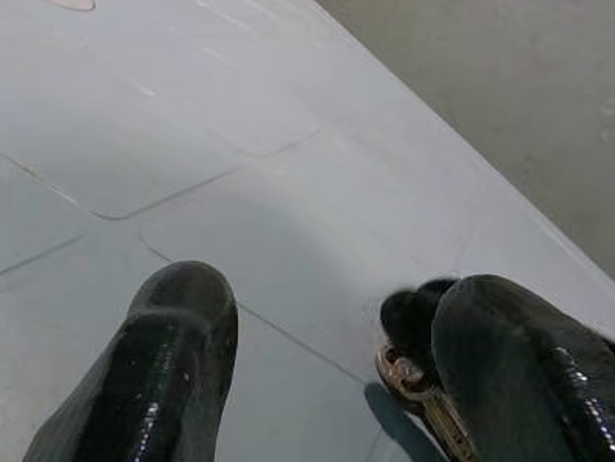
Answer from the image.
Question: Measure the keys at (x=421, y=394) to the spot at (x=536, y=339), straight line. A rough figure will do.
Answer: 13 centimeters

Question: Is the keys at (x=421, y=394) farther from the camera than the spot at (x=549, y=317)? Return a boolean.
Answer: True

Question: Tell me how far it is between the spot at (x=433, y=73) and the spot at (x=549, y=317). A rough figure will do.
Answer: 82 centimeters

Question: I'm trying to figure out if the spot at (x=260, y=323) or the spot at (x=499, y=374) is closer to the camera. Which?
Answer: The spot at (x=499, y=374)

